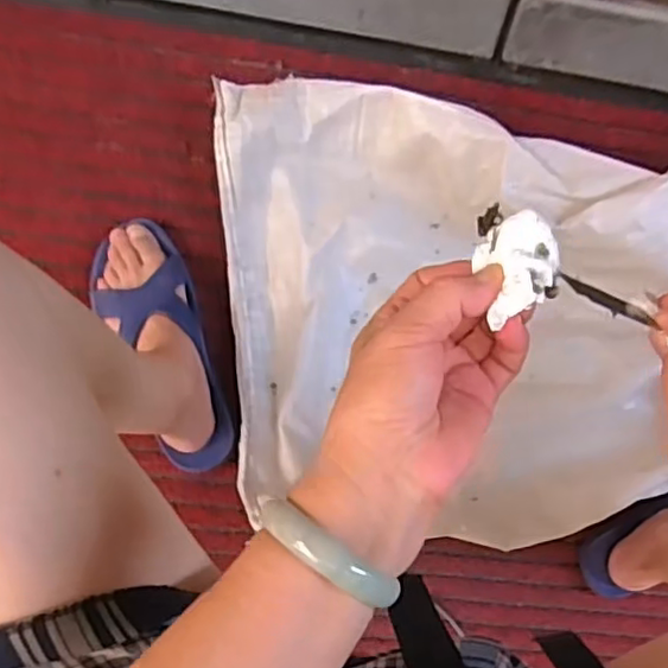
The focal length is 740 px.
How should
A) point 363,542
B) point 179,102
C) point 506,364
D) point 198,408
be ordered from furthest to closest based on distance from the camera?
point 179,102 → point 198,408 → point 506,364 → point 363,542

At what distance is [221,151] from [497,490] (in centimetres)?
45.2

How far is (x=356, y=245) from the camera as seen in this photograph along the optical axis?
2.738 feet

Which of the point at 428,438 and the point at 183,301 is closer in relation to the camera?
the point at 428,438

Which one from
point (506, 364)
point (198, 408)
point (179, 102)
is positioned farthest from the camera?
point (179, 102)

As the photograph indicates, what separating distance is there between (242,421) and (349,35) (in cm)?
42.6

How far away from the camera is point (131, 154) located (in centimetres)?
88.7

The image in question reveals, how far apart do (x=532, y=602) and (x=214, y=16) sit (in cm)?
72.2

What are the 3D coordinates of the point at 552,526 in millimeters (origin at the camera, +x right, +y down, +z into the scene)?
(235, 205, 747)

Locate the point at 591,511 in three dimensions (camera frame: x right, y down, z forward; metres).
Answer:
(0.279, 0.191, 0.750)

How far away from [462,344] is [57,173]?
2.097ft

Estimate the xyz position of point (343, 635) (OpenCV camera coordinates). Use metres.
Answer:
(0.003, 0.126, 0.291)

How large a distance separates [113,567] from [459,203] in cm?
57.3

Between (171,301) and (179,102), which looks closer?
(171,301)

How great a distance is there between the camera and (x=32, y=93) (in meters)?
0.899

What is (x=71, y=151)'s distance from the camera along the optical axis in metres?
0.890

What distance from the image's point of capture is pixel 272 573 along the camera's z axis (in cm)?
28.9

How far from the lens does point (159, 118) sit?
35.05 inches

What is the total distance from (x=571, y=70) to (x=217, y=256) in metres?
0.431

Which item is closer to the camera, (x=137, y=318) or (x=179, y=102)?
(x=137, y=318)

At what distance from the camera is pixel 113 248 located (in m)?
0.838

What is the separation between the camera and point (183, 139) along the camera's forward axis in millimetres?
888

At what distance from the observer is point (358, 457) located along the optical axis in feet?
1.012
